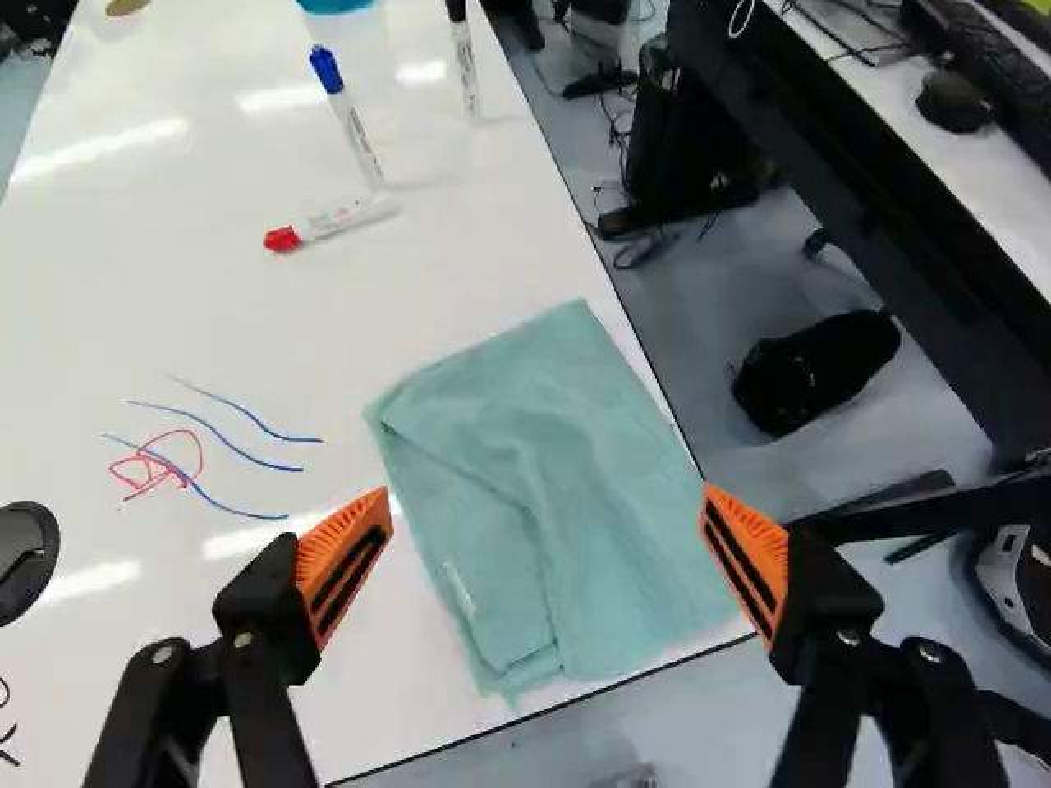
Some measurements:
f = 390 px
width of the towel at <534, 434>? Don't guess: give missing if it isn't shown.
Answer:
about 197 millimeters
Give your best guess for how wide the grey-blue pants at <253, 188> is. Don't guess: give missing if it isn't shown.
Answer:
missing
